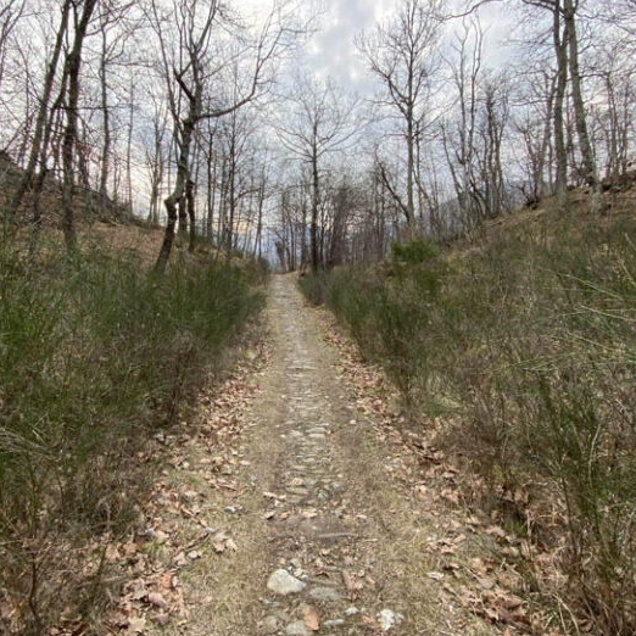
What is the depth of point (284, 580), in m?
2.27
